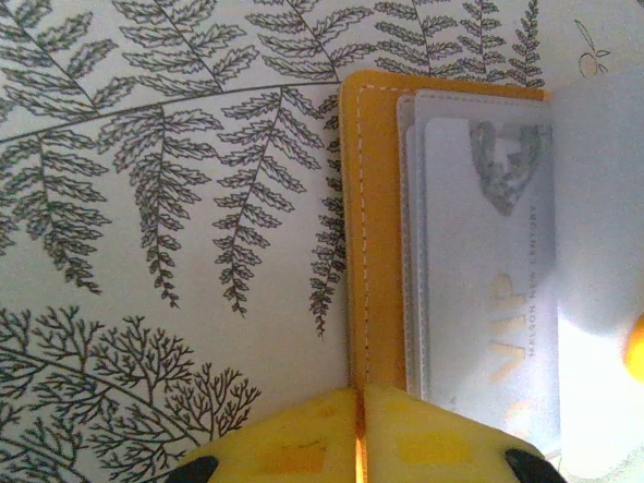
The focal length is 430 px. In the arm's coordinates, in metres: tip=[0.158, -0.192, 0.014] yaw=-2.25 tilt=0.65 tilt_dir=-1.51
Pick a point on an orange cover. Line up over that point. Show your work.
Orange cover: pixel (372, 93)
Spot straight below the gripper: (355, 403)
Offset right in the picture ≈ -0.001 m
Offset up in the picture ≈ 0.066 m
Picture right, in the arm's axes = (cos(yaw), sin(yaw)) = (cos(-2.25), sin(-2.25)) = (-0.628, -0.778)
Picture up, in the arm's axes = (-sin(yaw), cos(yaw)) = (0.778, -0.628)
Move = offset right × picture right + offset up × picture up = -0.001 × (-0.628, -0.778) + 0.066 × (0.778, -0.628) = (0.052, -0.041) m
Target = tip + move = (0.158, -0.192) + (0.052, -0.041) = (0.210, -0.233) m
Length of the move = √(0.052² + (-0.041)²) = 0.066 m
Lined up before the move (within 0.02 m)? 0.066 ≥ 0.02, so no
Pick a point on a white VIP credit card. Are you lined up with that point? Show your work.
White VIP credit card: pixel (481, 304)
Spot straight below the gripper: (355, 403)
Offset right in the picture ≈ 0.026 m
Offset up in the picture ≈ 0.021 m
Picture right, in the arm's axes = (cos(yaw), sin(yaw)) = (cos(-2.25), sin(-2.25)) = (-0.628, -0.778)
Picture up, in the arm's axes = (-sin(yaw), cos(yaw)) = (0.778, -0.628)
Move = offset right × picture right + offset up × picture up = 0.026 × (-0.628, -0.778) + 0.021 × (0.778, -0.628) = (0.000, -0.033) m
Target = tip + move = (0.158, -0.192) + (0.000, -0.033) = (0.158, -0.225) m
Length of the move = √(0.000² + (-0.033)²) = 0.033 m
Lined up (within 0.02 m)? 0.033 ≥ 0.02, so no
